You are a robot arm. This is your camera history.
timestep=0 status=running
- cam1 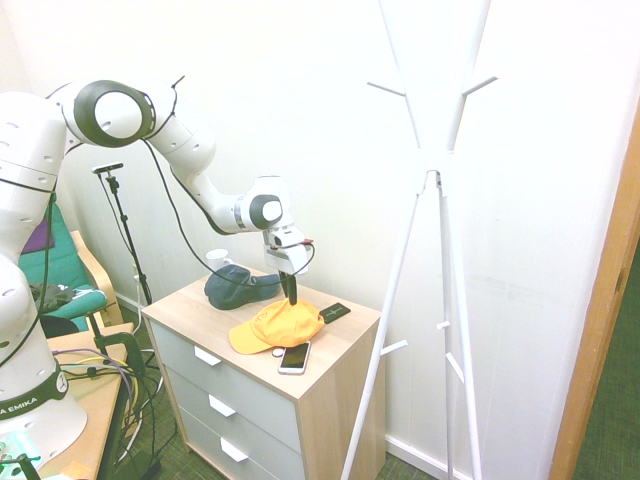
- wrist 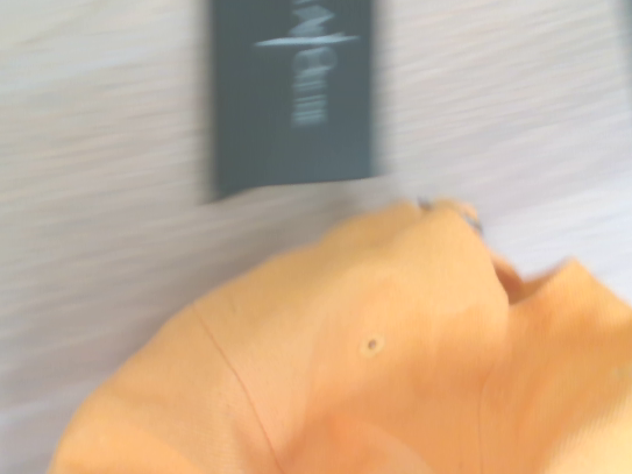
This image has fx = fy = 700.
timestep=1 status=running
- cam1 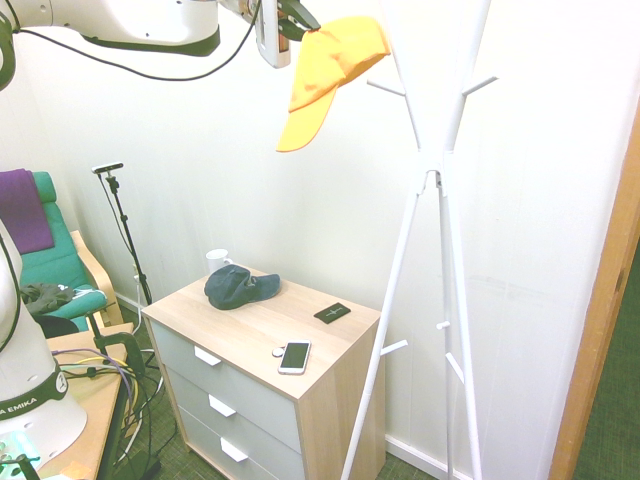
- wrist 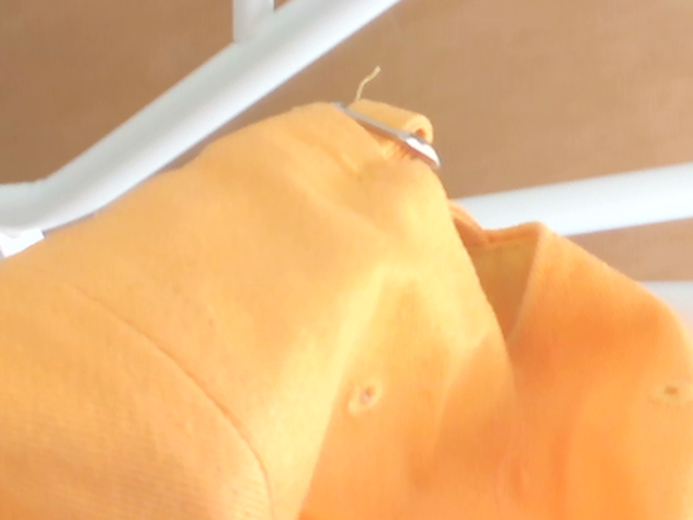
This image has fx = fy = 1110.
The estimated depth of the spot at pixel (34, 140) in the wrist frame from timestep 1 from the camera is one hundred ninety-two centimetres.
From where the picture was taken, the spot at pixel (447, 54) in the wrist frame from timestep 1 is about one hundred sixty-four centimetres away.
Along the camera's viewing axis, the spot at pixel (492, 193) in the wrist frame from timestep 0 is twenty-six centimetres out.
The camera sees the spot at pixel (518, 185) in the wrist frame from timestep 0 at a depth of twenty-six centimetres.
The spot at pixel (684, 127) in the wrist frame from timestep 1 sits one hundred fifty-eight centimetres from the camera.
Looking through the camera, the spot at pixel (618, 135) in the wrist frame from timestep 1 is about one hundred sixty-two centimetres away.
